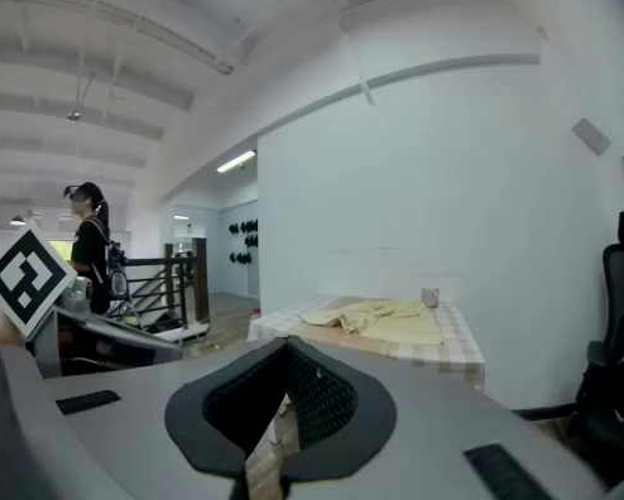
So is the spot at pixel [249, 176] further from the camera than 2 meters, would you say? (yes/no) Yes
Which has the larger distance to the camera, the pants at [374, 318] or the spot at pixel [321, 210]? spot at pixel [321, 210]
What depth would a depth sensor at the camera report for the spot at pixel [300, 142]? Measure in m. 1.33
From the camera, how far is the spot at pixel [121, 202]? Measure in m. 3.66
How far apart are the pants at [374, 318] and the spot at pixel [451, 206] in real space, point to point? Measure in m. 0.69
Find the distance between the spot at pixel [191, 205] and the camera. Measure in m. 4.06
Is the spot at pixel [451, 206] set back farther from the camera than the spot at pixel [249, 255]? (yes/no) No
